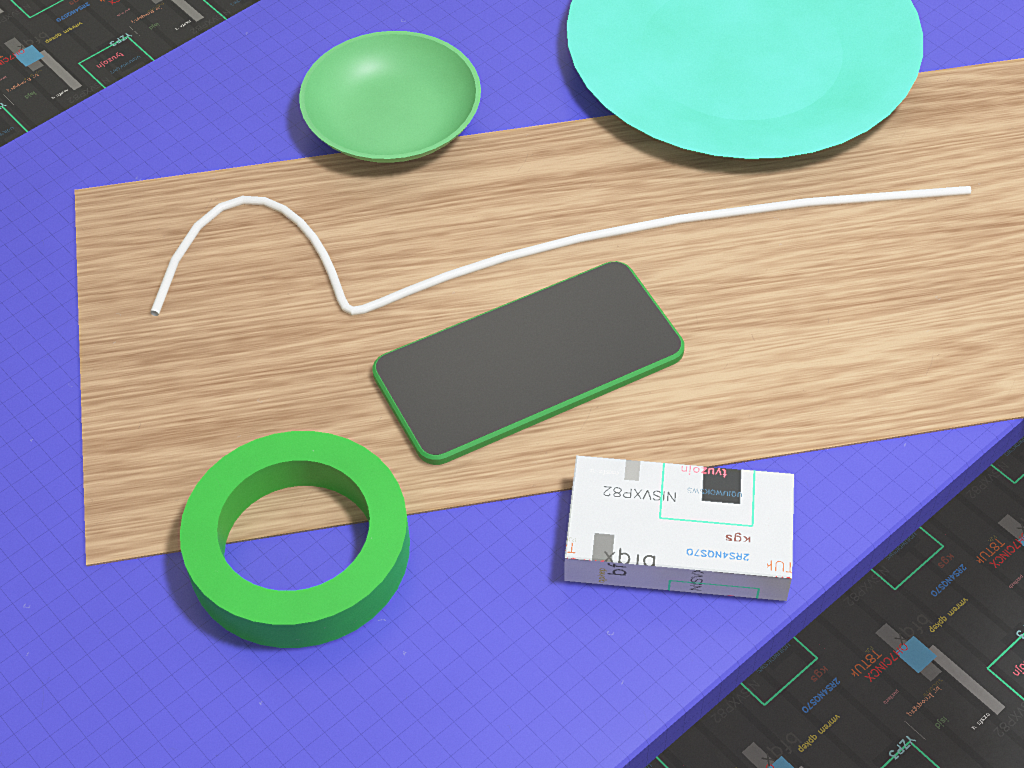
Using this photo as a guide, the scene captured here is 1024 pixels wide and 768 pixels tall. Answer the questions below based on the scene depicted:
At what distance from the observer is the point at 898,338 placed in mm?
934

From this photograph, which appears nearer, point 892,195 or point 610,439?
point 610,439

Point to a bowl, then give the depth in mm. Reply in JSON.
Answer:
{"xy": [390, 96], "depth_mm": 1048}

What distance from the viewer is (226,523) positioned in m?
0.860

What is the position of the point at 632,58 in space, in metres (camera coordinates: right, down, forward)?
(0.076, -0.204, 1.061)

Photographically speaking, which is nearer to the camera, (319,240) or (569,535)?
(569,535)

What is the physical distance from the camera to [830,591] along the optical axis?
2.797 ft

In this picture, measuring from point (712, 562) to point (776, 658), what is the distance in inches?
37.02

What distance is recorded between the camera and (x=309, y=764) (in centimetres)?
79.4

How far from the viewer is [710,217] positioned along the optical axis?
98.5 cm

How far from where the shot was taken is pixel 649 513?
0.842m

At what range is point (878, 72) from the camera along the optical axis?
1041 mm

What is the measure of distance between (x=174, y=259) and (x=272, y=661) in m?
0.264

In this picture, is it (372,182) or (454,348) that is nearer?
(454,348)

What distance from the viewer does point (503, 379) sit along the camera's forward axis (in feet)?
2.993

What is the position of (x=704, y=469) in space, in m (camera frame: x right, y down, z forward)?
(0.098, 0.043, 0.857)

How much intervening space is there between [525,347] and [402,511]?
0.131 metres

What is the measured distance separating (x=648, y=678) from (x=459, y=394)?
0.619 ft

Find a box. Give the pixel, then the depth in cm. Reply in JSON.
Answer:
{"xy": [681, 528], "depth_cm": 83.7}
